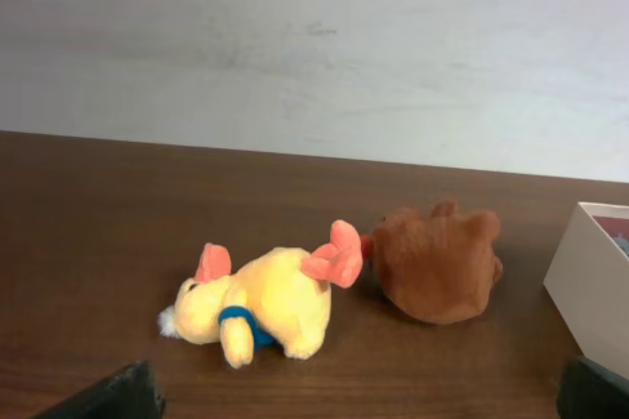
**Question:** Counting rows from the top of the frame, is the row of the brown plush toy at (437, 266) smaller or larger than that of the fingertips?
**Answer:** smaller

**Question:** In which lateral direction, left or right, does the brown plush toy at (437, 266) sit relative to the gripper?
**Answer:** right

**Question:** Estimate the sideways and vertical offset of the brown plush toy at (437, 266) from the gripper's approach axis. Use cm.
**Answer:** 5.7 centimetres to the right; 9.4 centimetres down

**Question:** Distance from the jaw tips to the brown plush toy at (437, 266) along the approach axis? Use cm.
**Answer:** 21.0 centimetres

